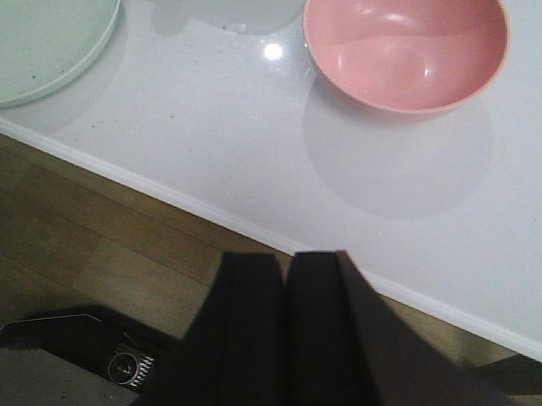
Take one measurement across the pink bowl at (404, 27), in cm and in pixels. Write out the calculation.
Real size: about 13.2 cm
Edges: (304, 18), (507, 39)
Size in the image = sqrt((507 - 304)^2 + (39 - 18)^2) = 204 px
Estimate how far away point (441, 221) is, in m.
0.336
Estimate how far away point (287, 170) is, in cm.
35.0
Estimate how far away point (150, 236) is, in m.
1.163
